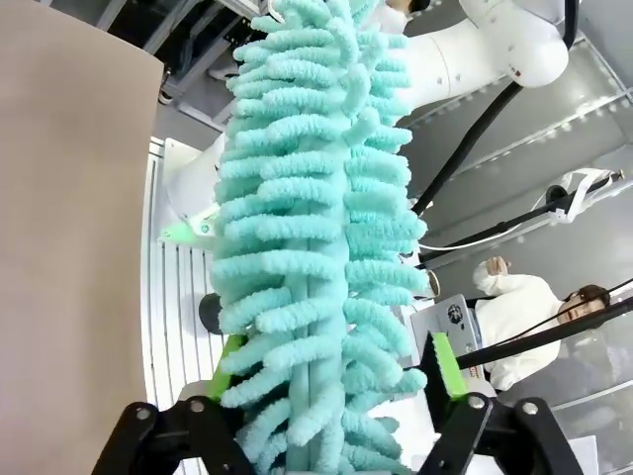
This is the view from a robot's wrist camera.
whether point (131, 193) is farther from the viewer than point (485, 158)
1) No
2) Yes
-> 1)
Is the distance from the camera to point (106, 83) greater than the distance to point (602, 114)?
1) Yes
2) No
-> 2)
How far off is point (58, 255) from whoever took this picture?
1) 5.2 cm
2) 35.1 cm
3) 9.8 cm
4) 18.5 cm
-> 2)
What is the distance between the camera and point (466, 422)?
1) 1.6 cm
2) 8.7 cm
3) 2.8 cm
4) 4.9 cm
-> 2)
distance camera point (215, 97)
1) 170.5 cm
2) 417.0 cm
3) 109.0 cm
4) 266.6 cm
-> 1)
